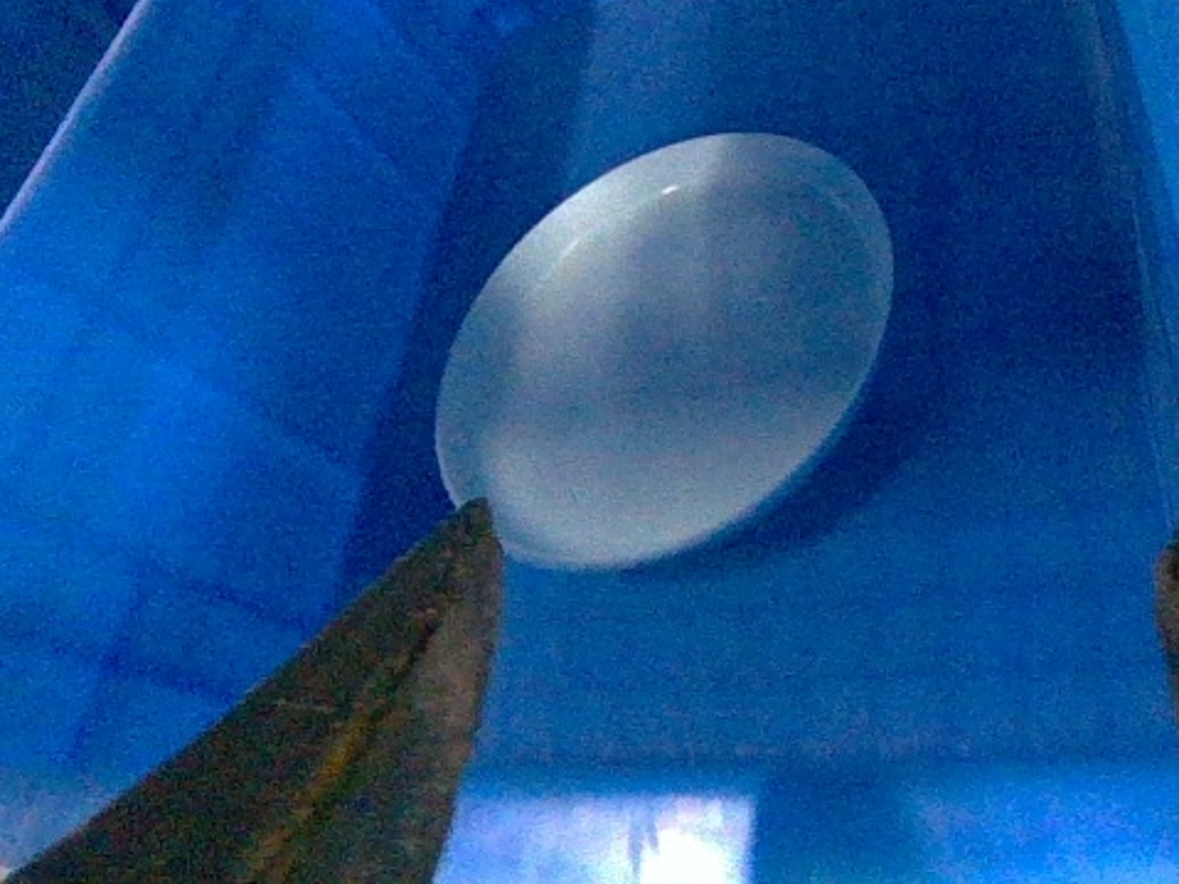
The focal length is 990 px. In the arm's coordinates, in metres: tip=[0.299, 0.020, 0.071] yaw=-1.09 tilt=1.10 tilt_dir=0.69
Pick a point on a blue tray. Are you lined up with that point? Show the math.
Blue tray: at (990, 343)
Where the gripper would land if it went straight down: (1063, 761)
Gap right in the image ≈ -0.006 m
Gap up in the image ≈ 0.132 m
Image right, in the arm's axes = (cos(yaw), sin(yaw)) = (cos(-1.09), sin(-1.09)) = (0.462, -0.887)
Image up, in the arm's axes = (-sin(yaw), cos(yaw)) = (0.887, 0.462)
Move = gap right × image right + gap up × image up = -0.006 × (0.462, -0.887) + 0.132 × (0.887, 0.462) = (0.114, 0.066) m
Target = tip + move = (0.299, 0.020) + (0.114, 0.066) = (0.413, 0.086) m
Length of the move = √(0.114² + 0.066²) = 0.132 m
Lined up (within 0.02 m)? 0.132 ≥ 0.02, so no
